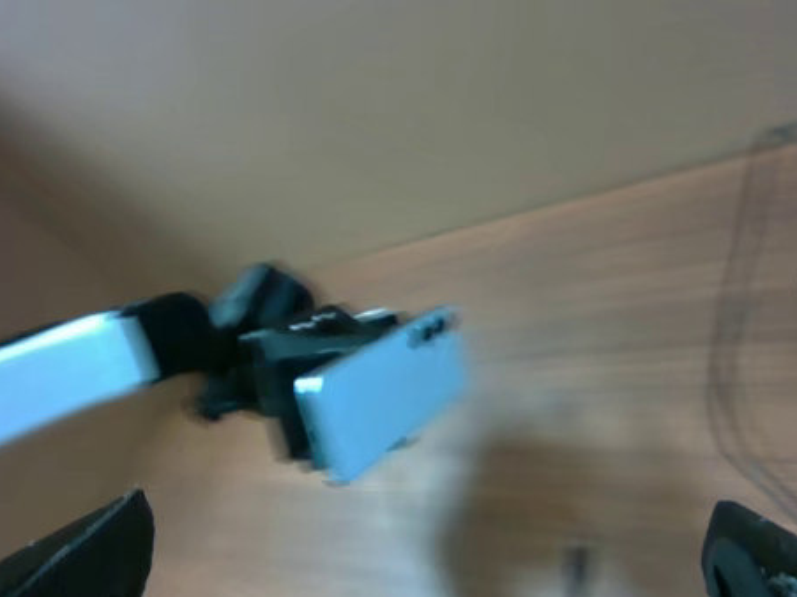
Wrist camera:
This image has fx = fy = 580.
Question: Tell me how much farther the gripper must advance to line up with the phone. A rough figure will do.
Answer: About 223 millimetres.

Question: Which way to the phone from the tool tip, left or right?
Answer: Left.

